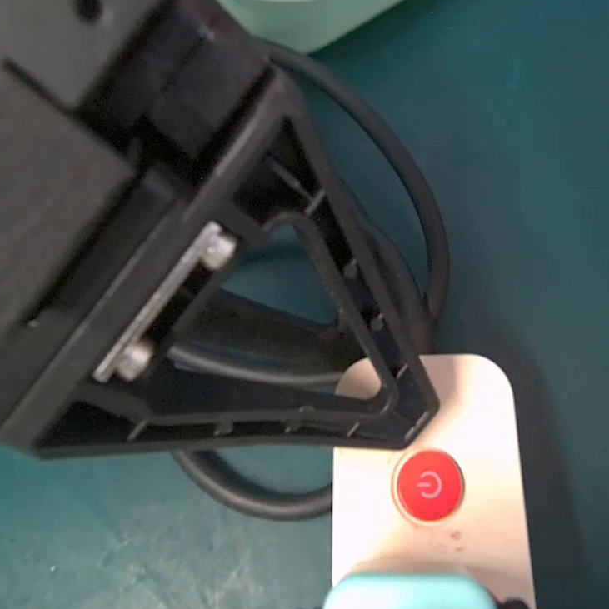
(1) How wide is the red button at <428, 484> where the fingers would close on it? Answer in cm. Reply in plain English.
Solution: A gripper closing on the red button at <428, 484> needs an opening of about 1.7 centimeters.
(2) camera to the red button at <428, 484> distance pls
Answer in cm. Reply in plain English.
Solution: Relative to the camera, the red button at <428, 484> sits at a depth of 13.7 centimeters.
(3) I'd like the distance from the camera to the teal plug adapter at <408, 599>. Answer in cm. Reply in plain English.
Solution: Along the camera's viewing axis, the teal plug adapter at <408, 599> is 8.3 centimeters out.
